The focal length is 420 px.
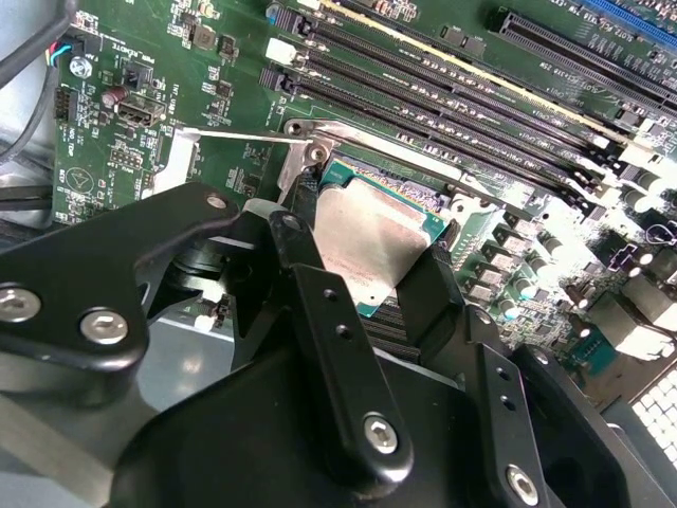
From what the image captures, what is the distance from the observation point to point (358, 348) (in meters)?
0.08

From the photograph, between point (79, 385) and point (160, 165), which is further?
point (160, 165)

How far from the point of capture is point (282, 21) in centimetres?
14.5

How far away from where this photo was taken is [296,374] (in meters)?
0.08

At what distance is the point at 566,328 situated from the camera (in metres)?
0.24

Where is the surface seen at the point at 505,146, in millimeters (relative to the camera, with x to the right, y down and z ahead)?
(73, -46, 181)

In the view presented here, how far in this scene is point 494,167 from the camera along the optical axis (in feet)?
0.61

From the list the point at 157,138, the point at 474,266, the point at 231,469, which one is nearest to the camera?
the point at 231,469

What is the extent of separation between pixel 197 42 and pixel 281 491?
0.527 ft

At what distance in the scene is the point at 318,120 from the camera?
6.91 inches

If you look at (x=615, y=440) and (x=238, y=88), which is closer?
(x=615, y=440)

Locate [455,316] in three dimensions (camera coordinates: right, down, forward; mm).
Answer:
(35, 19, 123)

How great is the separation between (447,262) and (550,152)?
0.271 feet

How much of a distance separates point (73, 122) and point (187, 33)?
0.07 m

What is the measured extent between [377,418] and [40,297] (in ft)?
0.18

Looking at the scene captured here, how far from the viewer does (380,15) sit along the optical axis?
156 mm

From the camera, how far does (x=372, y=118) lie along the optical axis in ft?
0.57

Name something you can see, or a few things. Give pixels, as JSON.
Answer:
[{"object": "thin wire lever", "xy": [232, 133]}]
